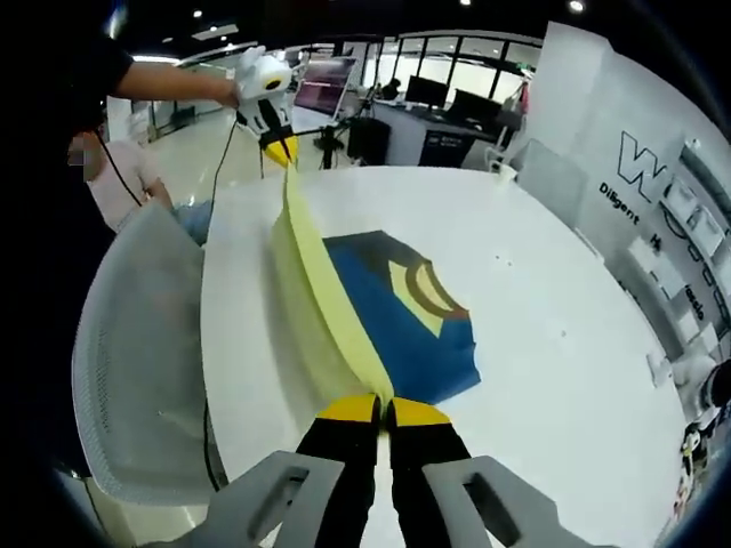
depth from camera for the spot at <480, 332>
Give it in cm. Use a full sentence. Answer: The camera is separated from the spot at <480, 332> by 35.9 cm.
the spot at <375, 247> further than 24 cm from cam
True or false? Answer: true
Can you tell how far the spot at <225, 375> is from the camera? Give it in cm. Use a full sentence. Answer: The camera sees the spot at <225, 375> at a depth of 25.3 cm.
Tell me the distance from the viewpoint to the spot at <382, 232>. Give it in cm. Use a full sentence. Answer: The estimated depth of the spot at <382, 232> from the camera is 47.9 cm.
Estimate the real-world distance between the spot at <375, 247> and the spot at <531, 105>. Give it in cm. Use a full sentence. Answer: Measured point to point, the spot at <375, 247> and the spot at <531, 105> are 265.1 cm apart.
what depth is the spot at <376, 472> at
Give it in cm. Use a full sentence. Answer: The estimated depth of the spot at <376, 472> from the camera is 21.1 cm.
